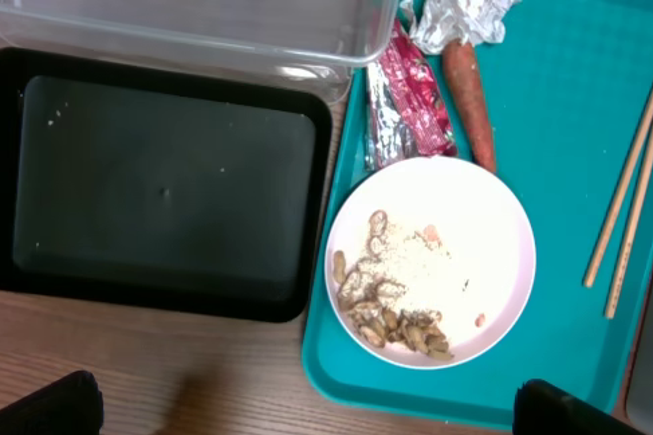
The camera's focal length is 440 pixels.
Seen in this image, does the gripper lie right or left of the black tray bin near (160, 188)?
right
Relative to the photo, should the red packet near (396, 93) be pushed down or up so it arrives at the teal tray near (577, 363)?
down
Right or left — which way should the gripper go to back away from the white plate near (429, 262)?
left
